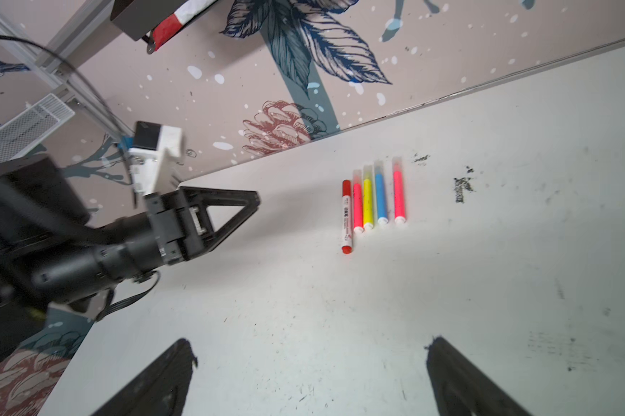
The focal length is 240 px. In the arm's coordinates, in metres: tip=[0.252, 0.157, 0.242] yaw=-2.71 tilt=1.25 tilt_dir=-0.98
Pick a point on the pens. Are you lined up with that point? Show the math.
Pens: at (368, 203)
Where the gripper would land if lowered straight down: (403, 411)
Offset right in the picture ≈ 0.014 m, after correcting for the viewing angle (in raw pixels, the point is left of the landing spot)
Offset up in the picture ≈ 0.261 m
Picture right, in the arm's axes = (cos(yaw), sin(yaw)) = (cos(-2.71), sin(-2.71)) = (-0.908, -0.418)
Picture up, in the arm's axes = (-sin(yaw), cos(yaw)) = (0.418, -0.908)
Move = offset right * picture right + offset up * picture up = 0.014 * (-0.908, -0.418) + 0.261 * (0.418, -0.908) = (0.096, -0.243) m
New position = tip + move = (0.252, 0.157) + (0.096, -0.243) = (0.348, -0.086) m
Distance to move = sqrt(0.096^2 + (-0.243)^2) = 0.261 m
Lined up (within 0.02 m)? 0.261 >= 0.02, so no
